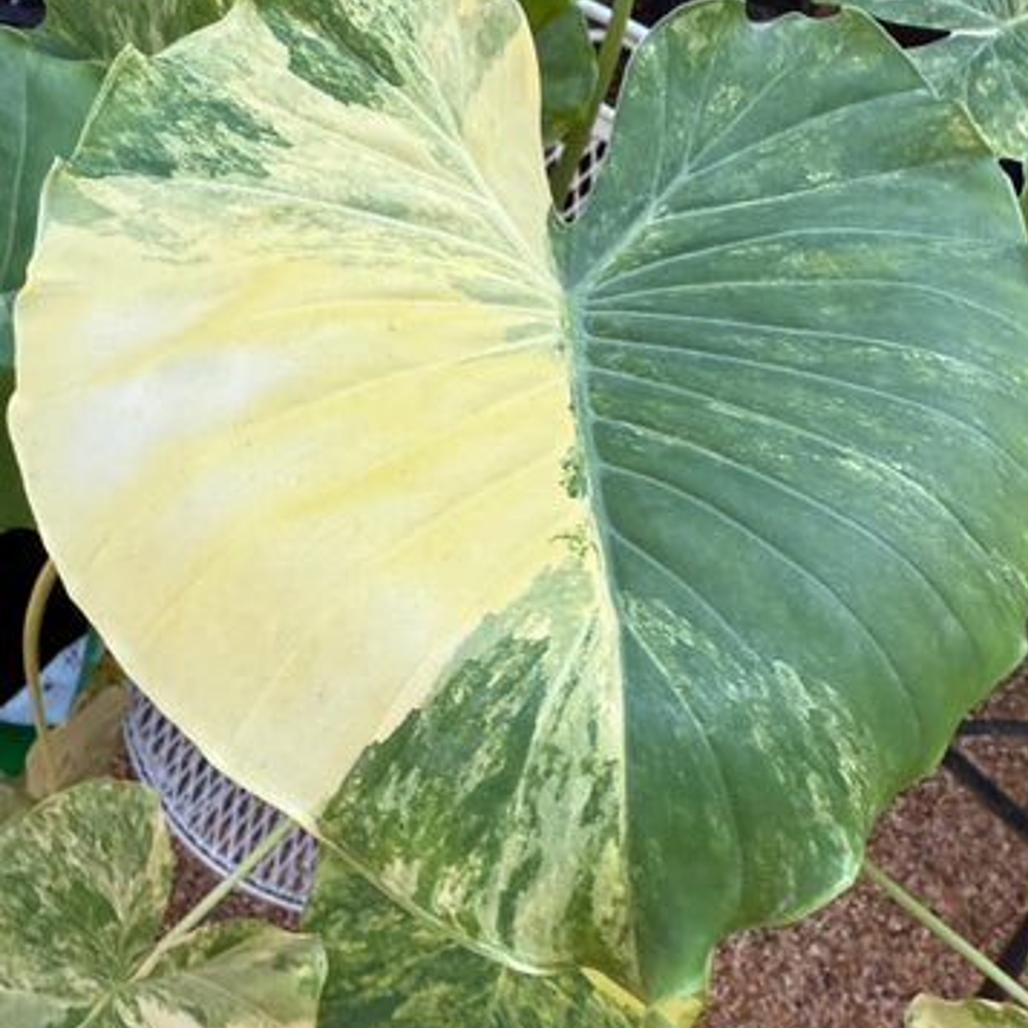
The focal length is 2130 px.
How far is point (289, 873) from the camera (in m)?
1.248
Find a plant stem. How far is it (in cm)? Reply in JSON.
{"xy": [614, 30], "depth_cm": 114.6}
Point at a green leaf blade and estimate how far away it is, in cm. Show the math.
Position in the image: (551, 450)
Edge pixels: (59, 182), (983, 683)
Apparent span = sqrt((983 - 59)^2 + (683 - 182)^2) = 1051 px
Physical span: about 38.1 cm
Distance from the camera = focal length * physical span / apparent span = 2130 * 38.1 / 1051 = 77.2 cm
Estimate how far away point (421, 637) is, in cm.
73.0
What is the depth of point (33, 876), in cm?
95.1
